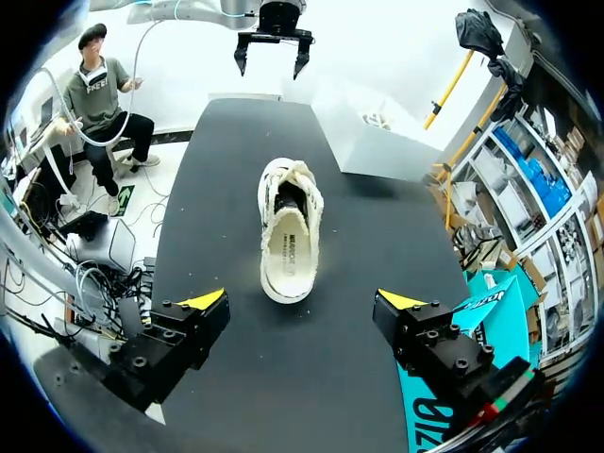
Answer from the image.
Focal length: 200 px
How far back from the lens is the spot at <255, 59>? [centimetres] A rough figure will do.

roughly 103 centimetres

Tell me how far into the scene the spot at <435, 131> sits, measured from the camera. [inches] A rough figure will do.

roughly 59 inches

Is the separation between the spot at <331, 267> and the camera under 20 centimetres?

no

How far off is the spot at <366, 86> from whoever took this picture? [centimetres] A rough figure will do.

roughly 125 centimetres

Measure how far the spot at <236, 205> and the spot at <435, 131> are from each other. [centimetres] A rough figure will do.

roughly 203 centimetres

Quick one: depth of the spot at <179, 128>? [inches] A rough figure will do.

roughly 53 inches

